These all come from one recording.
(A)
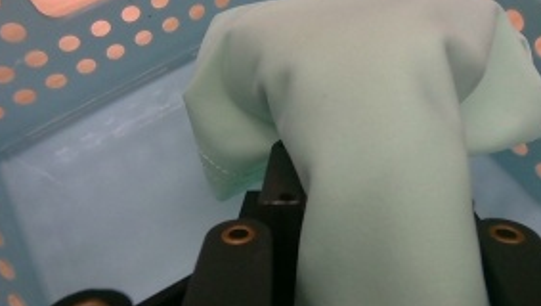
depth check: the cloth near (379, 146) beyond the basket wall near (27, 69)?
no
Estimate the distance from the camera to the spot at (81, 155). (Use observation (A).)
about 21 centimeters
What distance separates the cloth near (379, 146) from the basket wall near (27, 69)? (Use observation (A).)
about 18 centimeters
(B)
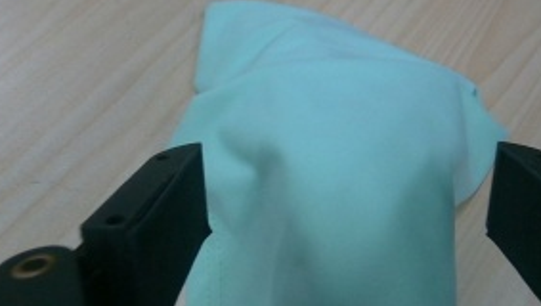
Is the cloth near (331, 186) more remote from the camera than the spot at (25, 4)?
no
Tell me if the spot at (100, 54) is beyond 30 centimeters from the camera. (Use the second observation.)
no
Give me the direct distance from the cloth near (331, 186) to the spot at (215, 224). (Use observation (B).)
about 5 centimeters
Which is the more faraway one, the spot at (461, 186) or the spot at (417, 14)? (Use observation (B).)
the spot at (417, 14)
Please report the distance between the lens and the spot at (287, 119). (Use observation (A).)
about 9 centimeters
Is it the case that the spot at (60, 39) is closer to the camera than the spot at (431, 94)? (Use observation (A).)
no
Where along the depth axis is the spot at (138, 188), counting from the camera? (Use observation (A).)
about 20 centimeters
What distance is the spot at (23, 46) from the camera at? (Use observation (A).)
about 18 centimeters
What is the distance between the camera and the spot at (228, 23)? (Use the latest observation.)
about 18 centimeters
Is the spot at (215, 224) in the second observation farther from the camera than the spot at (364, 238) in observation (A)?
yes
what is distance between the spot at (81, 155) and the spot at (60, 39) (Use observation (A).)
about 5 centimeters
